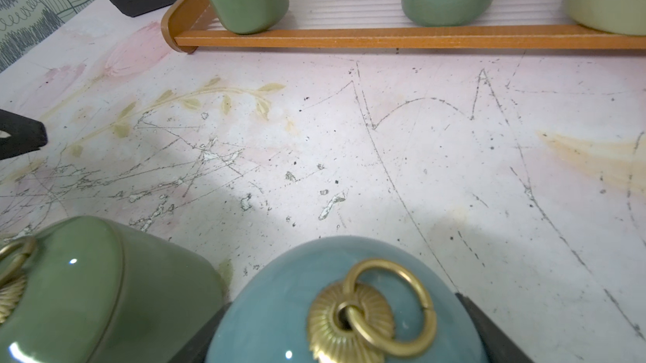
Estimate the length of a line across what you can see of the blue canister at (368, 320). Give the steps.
Physical span ≈ 6.8 cm
Edge pixels: (222, 320), (470, 320)
Apparent span = 470 − 222 = 248 px
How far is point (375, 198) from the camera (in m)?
0.178
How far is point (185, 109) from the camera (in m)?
0.267
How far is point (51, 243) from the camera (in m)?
0.106
